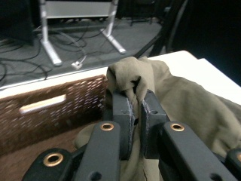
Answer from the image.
> How far from the camera would you say the basket at (14,120) is (centimeters)? Tell me briefly.
29.0 cm or so.
> The spot at pixel (53,123) is less than 45 cm from camera, true?
yep
> Estimate the distance between the camera and the spot at pixel (48,137). Measure in centimeters. Tell me briefly.
Close to 33.9 cm.
> how far away is the spot at pixel (120,19) from the camera in this shot
Measure in centimeters. Tell me briefly.
Its depth is about 245.6 cm.
